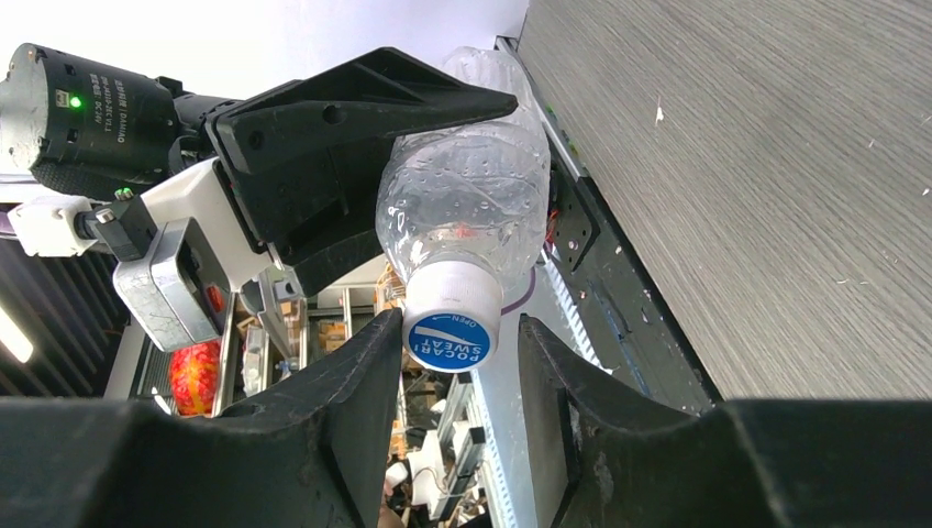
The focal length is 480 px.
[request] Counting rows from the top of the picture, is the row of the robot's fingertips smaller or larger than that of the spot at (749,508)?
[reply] smaller
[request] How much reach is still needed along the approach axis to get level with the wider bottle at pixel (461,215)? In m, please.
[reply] 0.041 m
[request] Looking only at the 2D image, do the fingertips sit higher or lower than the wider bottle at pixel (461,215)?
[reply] lower
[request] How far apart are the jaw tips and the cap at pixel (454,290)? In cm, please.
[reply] 1.4 cm
